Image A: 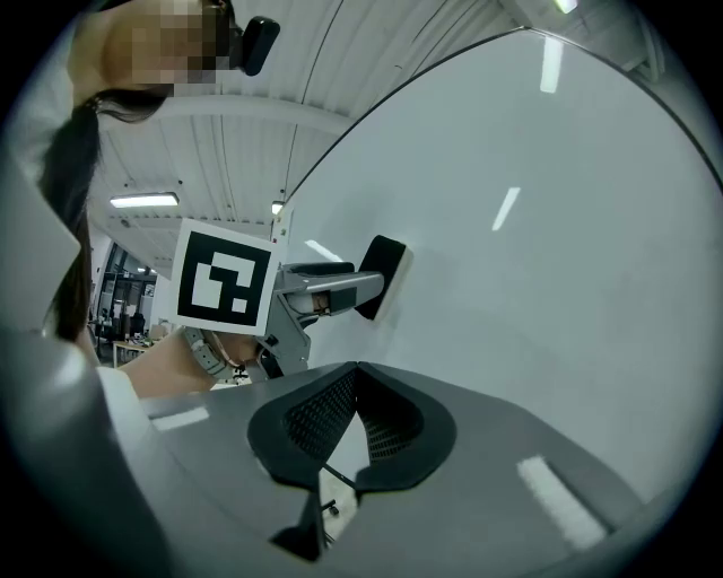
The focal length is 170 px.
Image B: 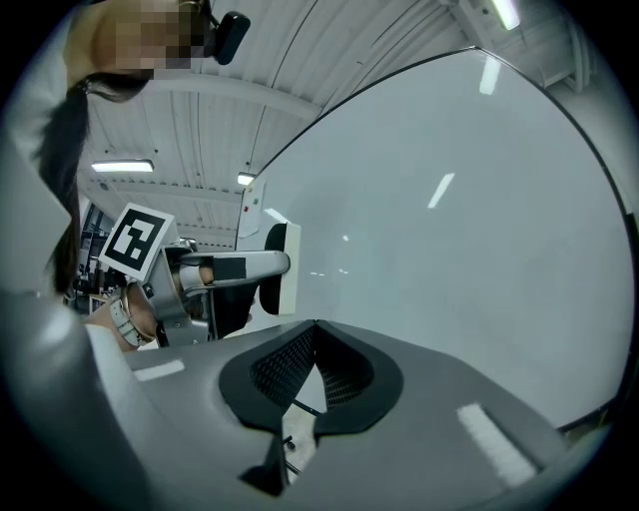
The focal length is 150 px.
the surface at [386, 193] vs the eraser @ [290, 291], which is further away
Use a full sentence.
As for the surface at [386, 193] and the eraser @ [290, 291], the farther away is the surface at [386, 193].

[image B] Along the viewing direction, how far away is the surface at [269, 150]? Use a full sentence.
The surface at [269, 150] appears at a camera distance of 1548 mm.

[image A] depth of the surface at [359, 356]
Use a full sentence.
Relative to the camera, the surface at [359, 356] sits at a depth of 252 mm.

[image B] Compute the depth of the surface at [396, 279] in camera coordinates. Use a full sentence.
The surface at [396, 279] sits 211 mm from the camera.

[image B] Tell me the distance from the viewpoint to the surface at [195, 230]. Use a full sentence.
The surface at [195, 230] has a depth from the camera of 3427 mm.

